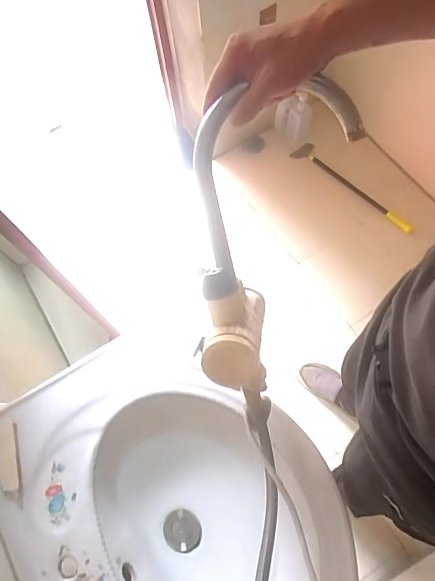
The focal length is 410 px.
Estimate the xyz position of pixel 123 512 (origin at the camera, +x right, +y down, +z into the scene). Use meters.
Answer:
(-0.150, 0.354, 0.656)

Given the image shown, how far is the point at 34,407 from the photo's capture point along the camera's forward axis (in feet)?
2.10

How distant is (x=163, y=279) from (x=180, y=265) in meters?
0.12

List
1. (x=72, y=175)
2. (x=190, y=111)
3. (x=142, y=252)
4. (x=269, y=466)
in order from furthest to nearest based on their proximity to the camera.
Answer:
(x=142, y=252)
(x=72, y=175)
(x=190, y=111)
(x=269, y=466)

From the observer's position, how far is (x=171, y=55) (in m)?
1.46

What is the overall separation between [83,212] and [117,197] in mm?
187

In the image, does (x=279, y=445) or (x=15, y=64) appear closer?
(x=279, y=445)

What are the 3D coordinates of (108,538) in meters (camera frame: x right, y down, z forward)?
(-0.169, 0.385, 0.637)

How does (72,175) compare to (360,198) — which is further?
(72,175)

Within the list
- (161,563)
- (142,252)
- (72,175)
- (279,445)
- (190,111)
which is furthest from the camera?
(142,252)

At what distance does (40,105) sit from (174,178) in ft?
2.17

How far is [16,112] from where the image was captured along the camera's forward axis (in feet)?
6.02

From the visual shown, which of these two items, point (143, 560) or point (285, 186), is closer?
point (143, 560)

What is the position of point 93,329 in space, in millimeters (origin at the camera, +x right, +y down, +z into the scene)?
(-457, 144, 1516)

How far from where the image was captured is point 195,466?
70.9 centimetres

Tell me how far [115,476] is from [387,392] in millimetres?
448

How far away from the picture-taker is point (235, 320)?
0.47 meters

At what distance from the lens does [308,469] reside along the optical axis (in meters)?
0.58

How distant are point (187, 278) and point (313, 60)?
5.735 feet

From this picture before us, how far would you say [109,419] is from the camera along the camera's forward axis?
2.115 ft

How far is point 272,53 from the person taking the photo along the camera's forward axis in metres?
0.40

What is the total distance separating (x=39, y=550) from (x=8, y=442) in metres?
0.16

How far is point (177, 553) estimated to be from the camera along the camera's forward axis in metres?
0.66
